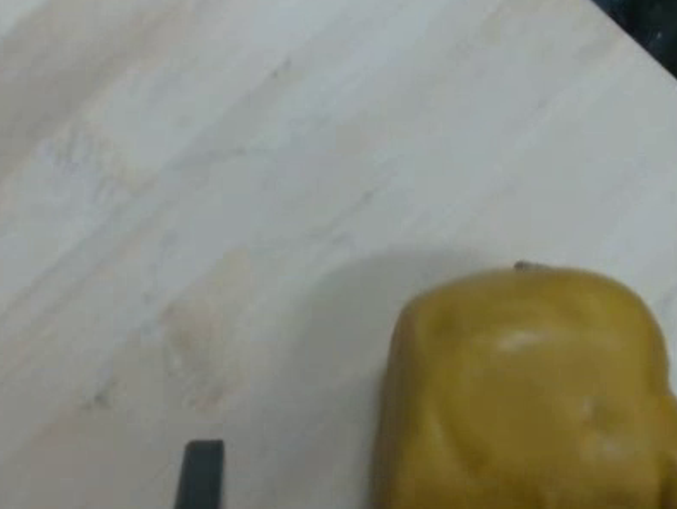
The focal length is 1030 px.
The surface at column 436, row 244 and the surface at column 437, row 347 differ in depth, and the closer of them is the surface at column 437, row 347.
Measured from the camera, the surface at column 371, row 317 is 225 millimetres away.
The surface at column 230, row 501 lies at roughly 215 millimetres from the camera.
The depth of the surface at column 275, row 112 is 234 millimetres.
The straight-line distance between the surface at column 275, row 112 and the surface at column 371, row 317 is 51 millimetres.
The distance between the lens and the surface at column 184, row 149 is 231 millimetres.
